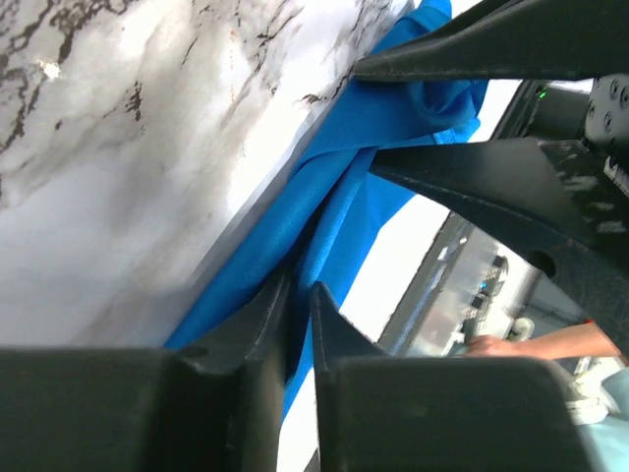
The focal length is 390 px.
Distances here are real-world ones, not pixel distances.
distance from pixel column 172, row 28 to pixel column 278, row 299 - 76 mm
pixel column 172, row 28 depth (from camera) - 82 mm
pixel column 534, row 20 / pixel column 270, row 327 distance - 93 mm
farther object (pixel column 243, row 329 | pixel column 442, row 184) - Pixel column 442, row 184
